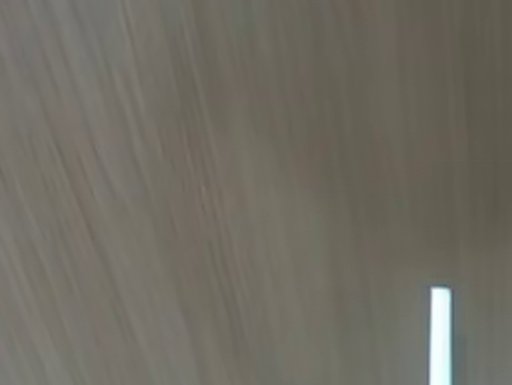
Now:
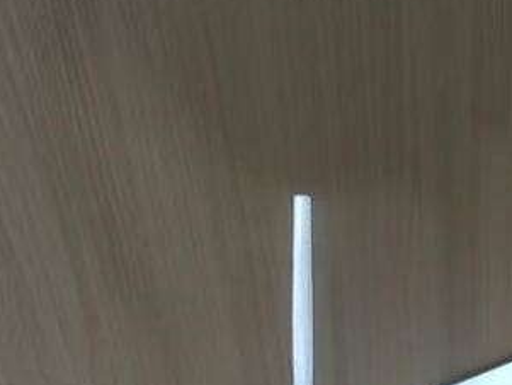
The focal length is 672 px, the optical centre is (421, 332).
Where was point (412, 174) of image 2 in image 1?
out of view
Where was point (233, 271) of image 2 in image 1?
[355, 343]
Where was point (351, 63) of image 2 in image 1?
[484, 117]
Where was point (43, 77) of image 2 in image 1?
[165, 156]
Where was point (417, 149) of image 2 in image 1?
out of view
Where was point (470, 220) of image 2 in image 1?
out of view
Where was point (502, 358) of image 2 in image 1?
out of view
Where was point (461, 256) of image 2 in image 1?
out of view
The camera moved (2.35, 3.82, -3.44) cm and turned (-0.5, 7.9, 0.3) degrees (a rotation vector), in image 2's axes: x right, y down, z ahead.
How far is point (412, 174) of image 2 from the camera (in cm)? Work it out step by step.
In image 1: out of view, so can't triangulate
Estimated depth ≈ 42.7 cm
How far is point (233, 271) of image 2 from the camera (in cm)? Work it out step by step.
In image 1: (355, 343)
Lens distortion: small
Without the rotation = (355, 343) rotated by (0.5, -7.9, -0.3) degrees = (260, 338)
Parallax in y = 338 − 271 = 67 px
Pixels from centre = 338 − 332 = 6 px
Depth = (focal length × move down − pixels from centre × move ahead) ÷ parallax = (672 × 3.82 − 6 × (-3.44)) ÷ 67 = (2567.04 − (-20.64)) ÷ 67 = 2587.68 ÷ 67 = 38.6 cm
